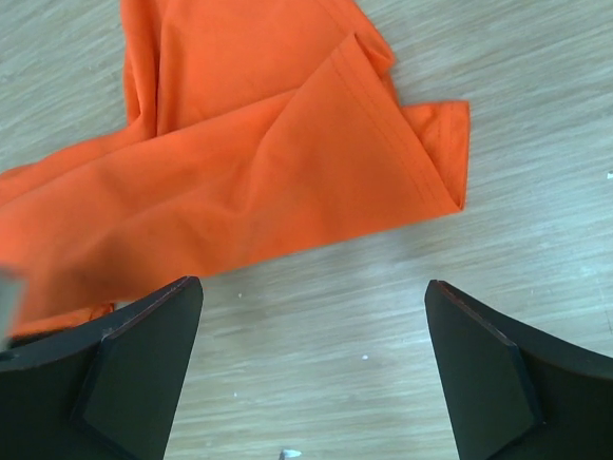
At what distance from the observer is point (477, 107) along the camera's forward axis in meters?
0.24

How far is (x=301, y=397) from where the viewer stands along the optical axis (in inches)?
12.00

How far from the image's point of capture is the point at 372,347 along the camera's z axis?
0.28 m

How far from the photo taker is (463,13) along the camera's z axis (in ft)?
0.78

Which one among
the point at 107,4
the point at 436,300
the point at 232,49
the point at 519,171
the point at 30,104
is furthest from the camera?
the point at 30,104

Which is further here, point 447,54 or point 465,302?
point 447,54

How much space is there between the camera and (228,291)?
0.31 metres

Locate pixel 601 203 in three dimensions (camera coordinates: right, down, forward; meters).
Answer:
(0.166, -0.015, 0.226)

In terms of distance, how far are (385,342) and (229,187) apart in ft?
0.49

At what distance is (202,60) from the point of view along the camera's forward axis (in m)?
0.29

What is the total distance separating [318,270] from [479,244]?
0.351 ft

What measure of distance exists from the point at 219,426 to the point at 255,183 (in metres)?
0.20

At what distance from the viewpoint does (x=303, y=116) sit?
25.9 cm

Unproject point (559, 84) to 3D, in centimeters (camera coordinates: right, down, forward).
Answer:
(14.1, -8.1, 22.6)

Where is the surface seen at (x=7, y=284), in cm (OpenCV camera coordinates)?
(-12.2, 2.2, 17.0)

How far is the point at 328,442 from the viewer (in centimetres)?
30.3

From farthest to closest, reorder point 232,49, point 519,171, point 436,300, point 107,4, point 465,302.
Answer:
1. point 107,4
2. point 232,49
3. point 519,171
4. point 436,300
5. point 465,302

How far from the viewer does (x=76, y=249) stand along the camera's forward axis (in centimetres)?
29.1

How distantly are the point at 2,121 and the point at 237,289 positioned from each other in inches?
10.28

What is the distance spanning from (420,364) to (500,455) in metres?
0.20

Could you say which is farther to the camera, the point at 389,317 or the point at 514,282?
the point at 389,317

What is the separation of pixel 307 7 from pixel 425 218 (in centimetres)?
15.4

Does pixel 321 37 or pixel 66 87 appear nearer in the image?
pixel 321 37
